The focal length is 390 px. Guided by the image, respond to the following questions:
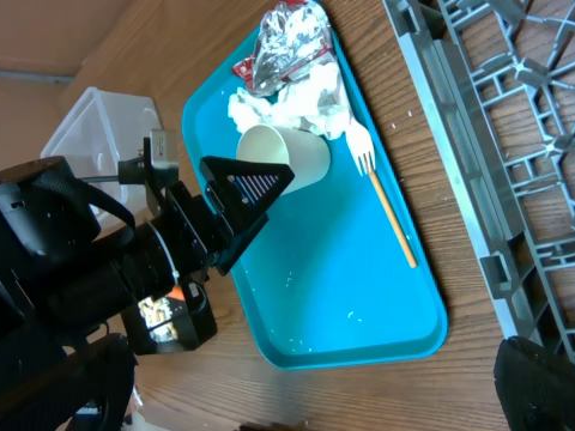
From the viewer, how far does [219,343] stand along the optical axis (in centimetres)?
66.3

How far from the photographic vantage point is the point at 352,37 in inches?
15.50

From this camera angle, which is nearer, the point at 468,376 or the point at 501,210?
the point at 501,210

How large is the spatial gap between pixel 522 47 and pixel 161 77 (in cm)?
53.5

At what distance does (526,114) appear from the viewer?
29.1 centimetres

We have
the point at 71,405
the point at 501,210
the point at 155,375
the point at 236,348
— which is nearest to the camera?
the point at 71,405

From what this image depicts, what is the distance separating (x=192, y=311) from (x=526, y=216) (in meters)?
0.524

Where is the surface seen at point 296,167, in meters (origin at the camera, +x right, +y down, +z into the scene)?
(0.009, -0.047, 0.379)

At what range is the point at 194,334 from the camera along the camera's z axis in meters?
0.675

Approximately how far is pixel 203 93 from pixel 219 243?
0.327 meters

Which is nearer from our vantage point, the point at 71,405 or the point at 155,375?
the point at 71,405

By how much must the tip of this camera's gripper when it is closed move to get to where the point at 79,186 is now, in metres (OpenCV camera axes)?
(-0.146, -0.054, 0.175)

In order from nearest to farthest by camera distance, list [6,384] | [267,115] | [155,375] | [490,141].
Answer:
[6,384], [490,141], [267,115], [155,375]

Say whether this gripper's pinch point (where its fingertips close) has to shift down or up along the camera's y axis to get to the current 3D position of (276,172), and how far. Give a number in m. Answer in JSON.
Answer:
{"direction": "up", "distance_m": 0.070}

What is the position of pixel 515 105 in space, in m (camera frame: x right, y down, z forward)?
(0.181, -0.087, 0.295)

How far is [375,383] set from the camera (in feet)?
1.490

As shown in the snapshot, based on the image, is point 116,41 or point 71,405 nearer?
point 71,405

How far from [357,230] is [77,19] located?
0.641 meters

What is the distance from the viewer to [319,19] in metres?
0.389

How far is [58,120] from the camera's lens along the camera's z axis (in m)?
0.933

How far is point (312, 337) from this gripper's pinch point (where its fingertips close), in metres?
0.430

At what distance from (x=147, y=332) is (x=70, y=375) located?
2.652 feet

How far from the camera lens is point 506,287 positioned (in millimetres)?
249

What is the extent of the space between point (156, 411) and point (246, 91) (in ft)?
2.488

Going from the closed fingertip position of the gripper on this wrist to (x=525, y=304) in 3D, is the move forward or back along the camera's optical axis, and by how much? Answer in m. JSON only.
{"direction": "forward", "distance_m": 0.168}

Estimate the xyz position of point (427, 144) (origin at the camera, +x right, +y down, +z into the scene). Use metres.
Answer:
(0.133, -0.068, 0.360)

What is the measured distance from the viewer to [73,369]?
0.250 feet
